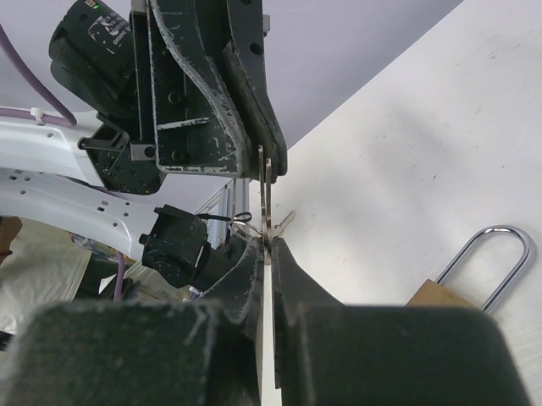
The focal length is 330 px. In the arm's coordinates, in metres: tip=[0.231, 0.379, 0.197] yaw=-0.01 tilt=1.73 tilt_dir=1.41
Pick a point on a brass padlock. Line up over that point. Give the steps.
Brass padlock: pixel (432, 293)
Where the gripper would land: (446, 378)
Offset right in the image ≈ 0.018 m, after correcting for the viewing angle (in raw pixels, the point is left of the landing spot)
Offset up in the image ≈ 0.053 m
Image right, in the arm's axes = (cos(yaw), sin(yaw)) = (cos(-0.01), sin(-0.01)) = (1.000, -0.010)
Image up, in the arm's axes = (-sin(yaw), cos(yaw)) = (0.010, 1.000)
Move = offset right × image right + offset up × image up = 0.018 × (1.000, -0.010) + 0.053 × (0.010, 1.000) = (0.019, 0.053) m
Target = tip + move = (0.231, 0.379) + (0.019, 0.053) = (0.250, 0.432) m
Length of the move = √(0.019² + 0.053²) = 0.056 m
Lined up before the move (within 0.02 m)? 0.056 ≥ 0.02, so no
